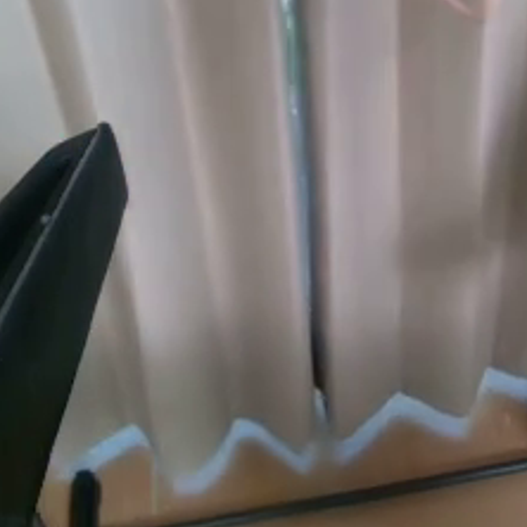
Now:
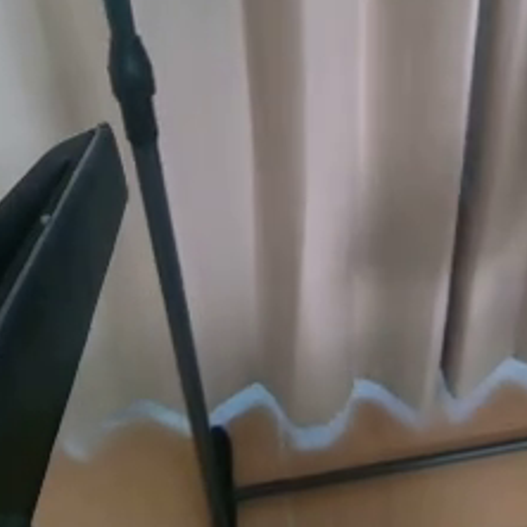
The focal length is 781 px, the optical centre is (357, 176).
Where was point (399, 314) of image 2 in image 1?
[268, 355]
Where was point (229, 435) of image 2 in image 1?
[98, 481]
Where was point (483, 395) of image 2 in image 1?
[371, 433]
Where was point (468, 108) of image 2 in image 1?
[300, 148]
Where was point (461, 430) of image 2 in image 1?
[349, 472]
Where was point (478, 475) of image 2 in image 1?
[357, 522]
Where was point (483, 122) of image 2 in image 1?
[320, 162]
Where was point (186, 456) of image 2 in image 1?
[57, 502]
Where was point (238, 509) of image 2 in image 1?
out of view
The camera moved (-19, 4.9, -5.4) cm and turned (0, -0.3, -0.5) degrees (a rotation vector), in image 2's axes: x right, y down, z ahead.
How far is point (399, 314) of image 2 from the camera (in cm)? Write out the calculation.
Same point in image 1: (268, 355)
Lens distortion: small
With the camera's turn undone = (268, 355) rotated by (0, 0.3, 0.5) degrees = (271, 354)
Shift in x = 271 − 399 = -128 px
Pixels from centre = 271 − 357 = -86 px
Depth = (focal length × move right − pixels from centre × move ahead) / shift = (781 × (-19) − (-86) × (-5.4)) / (-128) = (-14839 − 464.4) / (-128) = -15303.4 / (-128) = 119.6 cm
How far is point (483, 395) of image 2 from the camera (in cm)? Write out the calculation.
Same point in image 1: (371, 433)
Lens distortion: small
With the camera's turn undone = (371, 433) rotated by (0, 0.3, 0.5) degrees = (373, 433)
Shift in x = 373 − 483 = -110 px
Pixels from centre = 373 − 357 = 16 px
Depth = (focal length × move right − pixels from centre × move ahead) / shift = (781 × (-19) − 16 × (-5.4)) / (-110) = (-14839 − (-86.4)) / (-110) = -14752.6 / (-110) = 134.1 cm
